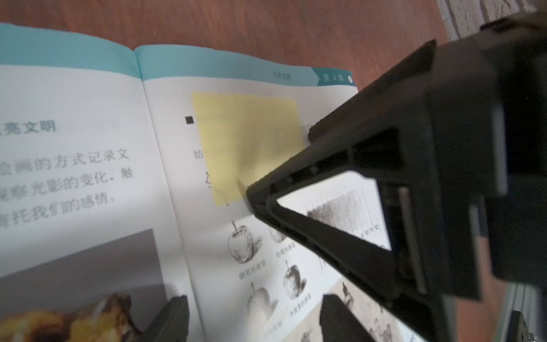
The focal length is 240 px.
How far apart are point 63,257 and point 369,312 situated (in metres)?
0.19

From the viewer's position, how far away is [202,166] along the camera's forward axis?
0.12 metres

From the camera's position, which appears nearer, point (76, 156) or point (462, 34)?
point (76, 156)

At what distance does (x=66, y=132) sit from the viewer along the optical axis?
0.08m

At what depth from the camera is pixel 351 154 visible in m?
0.09

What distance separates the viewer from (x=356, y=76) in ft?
0.75

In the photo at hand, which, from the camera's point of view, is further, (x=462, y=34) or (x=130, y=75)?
(x=462, y=34)

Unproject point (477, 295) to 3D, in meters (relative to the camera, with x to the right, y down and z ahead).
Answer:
(0.062, 0.036, 0.079)

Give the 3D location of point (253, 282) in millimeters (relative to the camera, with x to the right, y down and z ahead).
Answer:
(-11, 53, 124)

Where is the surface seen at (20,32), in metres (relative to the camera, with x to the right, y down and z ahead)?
(-0.093, -0.047, 0.080)

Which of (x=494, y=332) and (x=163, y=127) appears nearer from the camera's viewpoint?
(x=163, y=127)

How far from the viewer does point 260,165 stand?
140mm

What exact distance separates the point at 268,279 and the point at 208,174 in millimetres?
62

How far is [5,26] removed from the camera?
0.08 m

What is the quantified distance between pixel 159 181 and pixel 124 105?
34 mm

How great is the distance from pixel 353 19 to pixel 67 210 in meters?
0.28

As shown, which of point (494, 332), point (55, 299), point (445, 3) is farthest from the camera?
point (445, 3)

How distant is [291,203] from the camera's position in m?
0.15

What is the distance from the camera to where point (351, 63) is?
8.96 inches

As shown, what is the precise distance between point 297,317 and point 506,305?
41.9 centimetres

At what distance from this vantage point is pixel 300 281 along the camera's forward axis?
0.475ft

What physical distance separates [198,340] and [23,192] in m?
0.09

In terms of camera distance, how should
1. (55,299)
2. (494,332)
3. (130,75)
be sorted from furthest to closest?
(494,332), (130,75), (55,299)
